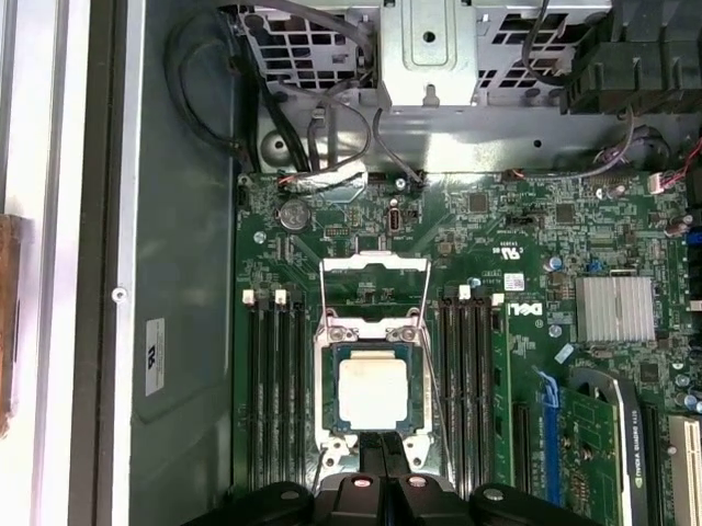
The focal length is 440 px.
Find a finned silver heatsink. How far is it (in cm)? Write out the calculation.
Location: (615, 306)
Endpoints: (577, 309), (653, 309)
Size in the image = 653 - 577 = 76 px
Actual size ~ 4.8 cm
Depth = focal length * actual size / size in the image = 440 * 4.8 / 76 = 27.8 cm
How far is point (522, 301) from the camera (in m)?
0.289
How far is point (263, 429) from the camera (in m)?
0.280
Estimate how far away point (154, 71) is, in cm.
16.5
